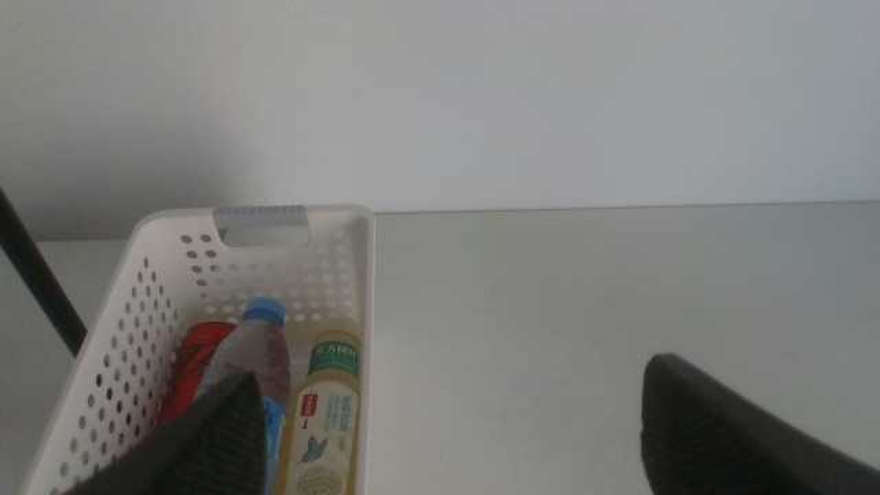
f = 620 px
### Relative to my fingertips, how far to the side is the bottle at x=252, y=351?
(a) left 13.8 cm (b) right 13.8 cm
a

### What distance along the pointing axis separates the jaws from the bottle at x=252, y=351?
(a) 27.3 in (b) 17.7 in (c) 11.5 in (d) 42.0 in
c

